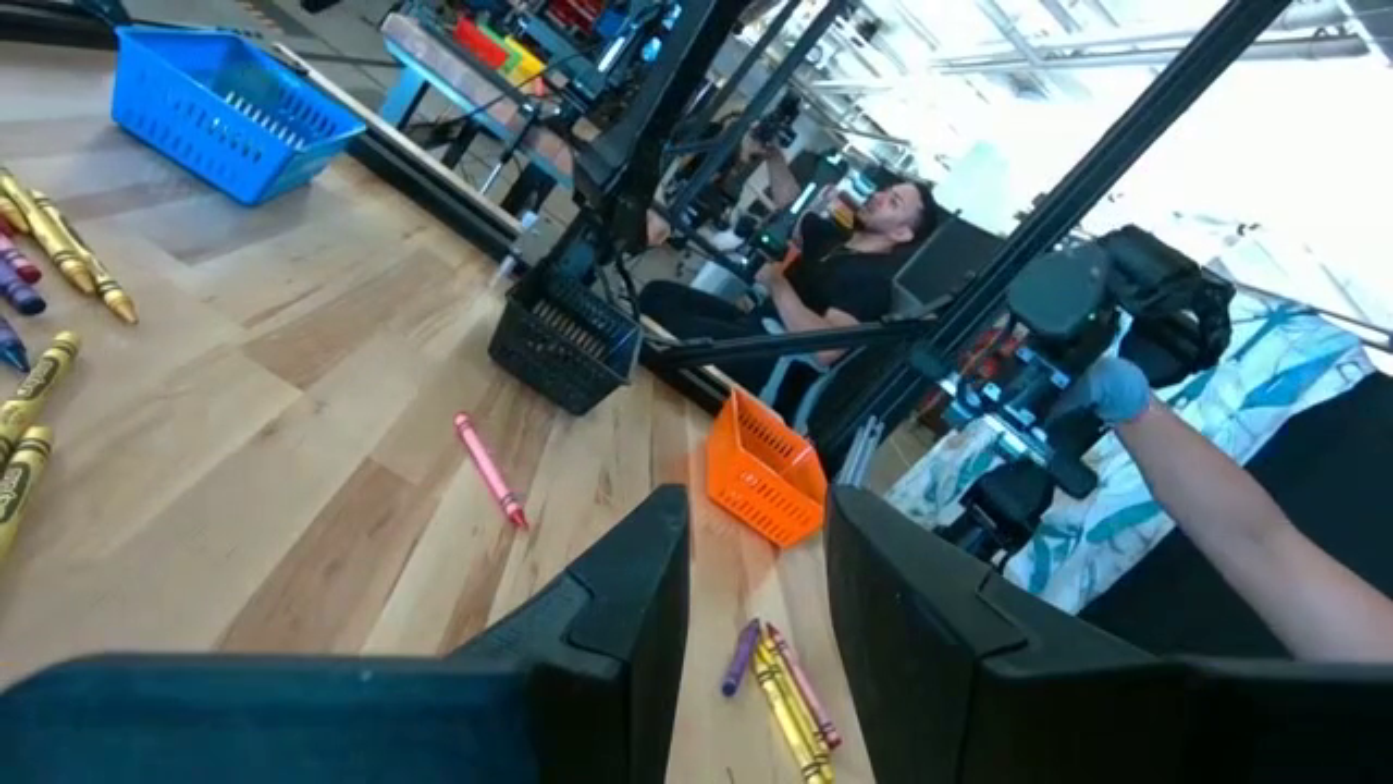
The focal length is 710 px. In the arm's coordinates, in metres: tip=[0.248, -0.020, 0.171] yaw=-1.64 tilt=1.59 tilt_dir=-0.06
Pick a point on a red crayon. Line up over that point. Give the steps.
Red crayon: at (506, 497)
Where the gripper would land: below the picture
Offset right in the picture: about -0.017 m
Offset up in the picture: about 0.273 m
Picture right, in the arm's axes = (cos(yaw), sin(yaw)) = (cos(-1.64), sin(-1.64)) = (-0.069, -0.998)
Picture up, in the arm's axes = (-sin(yaw), cos(yaw)) = (0.998, -0.069)
Move = offset right * picture right + offset up * picture up = -0.017 * (-0.069, -0.998) + 0.273 * (0.998, -0.069) = (0.274, -0.002) m
New position = tip + move = (0.248, -0.020) + (0.274, -0.002) = (0.522, -0.022) m
Length of the move = sqrt(0.274^2 + (-0.002)^2) = 0.274 m
Lined up before moving (within 0.02 m)? 0.274 >= 0.02, so no
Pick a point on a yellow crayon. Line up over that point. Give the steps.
Yellow crayon: at (22, 475)
Where the gripper would land: below the picture
Offset right in the picture: about -0.161 m
Offset up in the picture: about 0.118 m
Picture right, in the arm's axes = (cos(yaw), sin(yaw)) = (cos(-1.64), sin(-1.64)) = (-0.069, -0.998)
Picture up, in the arm's axes = (-sin(yaw), cos(yaw)) = (0.998, -0.069)
Move = offset right * picture right + offset up * picture up = -0.161 * (-0.069, -0.998) + 0.118 * (0.998, -0.069) = (0.129, 0.153) m
New position = tip + move = (0.248, -0.020) + (0.129, 0.153) = (0.377, 0.133) m
Length of the move = sqrt(0.129^2 + 0.153^2) = 0.200 m
Lined up before moving (within 0.02 m)? 0.200 >= 0.02, so no
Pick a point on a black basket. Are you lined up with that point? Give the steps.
Black basket: at (562, 345)
Where the gripper would land: below the picture
Offset right in the picture: about -0.043 m
Offset up in the picture: about 0.414 m
Picture right, in the arm's axes = (cos(yaw), sin(yaw)) = (cos(-1.64), sin(-1.64)) = (-0.069, -0.998)
Picture up, in the arm's axes = (-sin(yaw), cos(yaw)) = (0.998, -0.069)
Move = offset right * picture right + offset up * picture up = -0.043 * (-0.069, -0.998) + 0.414 * (0.998, -0.069) = (0.416, 0.014) m
New position = tip + move = (0.248, -0.020) + (0.416, 0.014) = (0.664, -0.006) m
Length of the move = sqrt(0.416^2 + 0.014^2) = 0.416 m
Lined up (within 0.02 m)? 0.416 >= 0.02, so no
